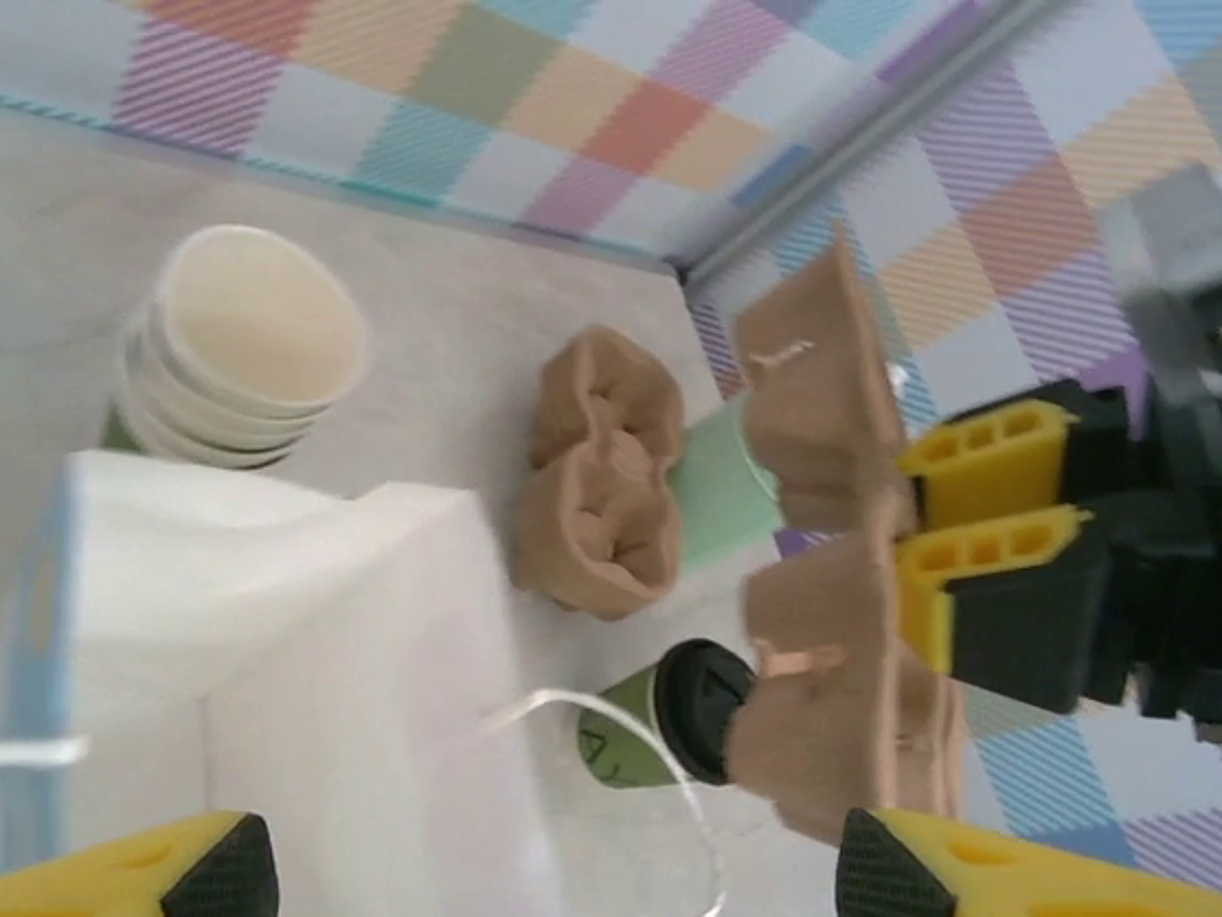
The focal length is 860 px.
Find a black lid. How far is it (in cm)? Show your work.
Pixel: (700, 678)
Edges: (682, 762), (713, 643)
Size in pixels = √((713 - 682)² + (762 - 643)²) = 123 px
True size ≈ 7.6 cm
Depth = focal length · true size / size in pixels = 860 · 7.6 / 123 = 53.1 cm
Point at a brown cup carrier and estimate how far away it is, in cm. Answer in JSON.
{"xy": [597, 514], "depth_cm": 62.0}
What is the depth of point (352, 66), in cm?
58.2
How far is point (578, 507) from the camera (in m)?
0.61
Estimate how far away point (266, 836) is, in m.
0.09
